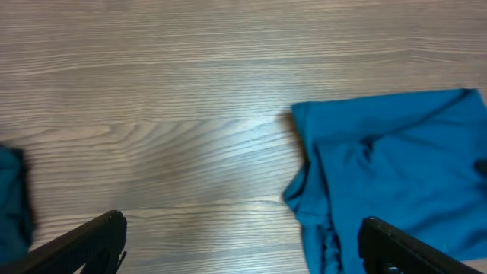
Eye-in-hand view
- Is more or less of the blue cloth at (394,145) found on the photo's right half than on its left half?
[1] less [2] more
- 2
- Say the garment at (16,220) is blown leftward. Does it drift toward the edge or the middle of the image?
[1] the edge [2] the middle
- 1
